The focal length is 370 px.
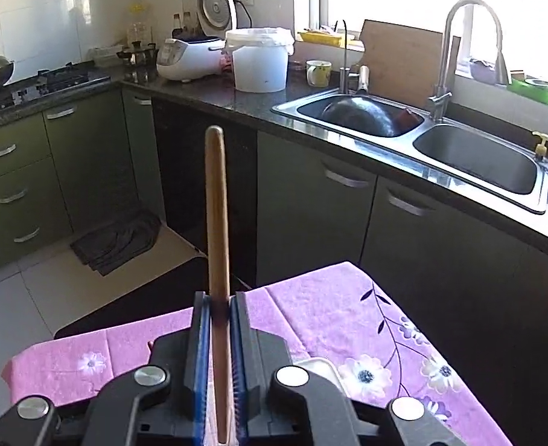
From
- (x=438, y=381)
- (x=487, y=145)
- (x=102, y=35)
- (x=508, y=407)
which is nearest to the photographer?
(x=438, y=381)

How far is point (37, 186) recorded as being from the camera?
143.1 centimetres

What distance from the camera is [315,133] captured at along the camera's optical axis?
0.94m

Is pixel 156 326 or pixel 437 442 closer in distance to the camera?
pixel 437 442

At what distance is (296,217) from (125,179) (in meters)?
1.09

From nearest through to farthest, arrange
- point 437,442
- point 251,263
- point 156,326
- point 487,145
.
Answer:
point 437,442 → point 156,326 → point 487,145 → point 251,263

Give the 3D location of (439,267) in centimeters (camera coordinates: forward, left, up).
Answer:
(82.0, -39.7, -10.5)

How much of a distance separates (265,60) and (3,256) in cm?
147.3

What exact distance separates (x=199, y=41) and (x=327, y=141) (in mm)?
796

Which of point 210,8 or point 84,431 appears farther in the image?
point 210,8

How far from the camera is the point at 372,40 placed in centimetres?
124.1

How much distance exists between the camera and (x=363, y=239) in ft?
3.17

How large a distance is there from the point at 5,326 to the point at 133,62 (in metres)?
1.47

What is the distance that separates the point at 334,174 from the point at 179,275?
97.0 cm

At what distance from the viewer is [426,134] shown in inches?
39.13

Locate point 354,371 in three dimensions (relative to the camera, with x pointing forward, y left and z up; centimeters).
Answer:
(47.1, -11.5, -20.1)

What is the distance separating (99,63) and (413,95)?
1.67 metres

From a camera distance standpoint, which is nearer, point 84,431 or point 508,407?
point 84,431

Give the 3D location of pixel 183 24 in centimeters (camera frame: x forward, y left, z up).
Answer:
(171.8, 44.9, 104.8)

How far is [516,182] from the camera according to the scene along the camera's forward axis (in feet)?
3.07

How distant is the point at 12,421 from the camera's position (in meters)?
0.05

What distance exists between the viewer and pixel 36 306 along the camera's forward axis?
54.34 inches

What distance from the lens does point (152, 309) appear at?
1.45 meters
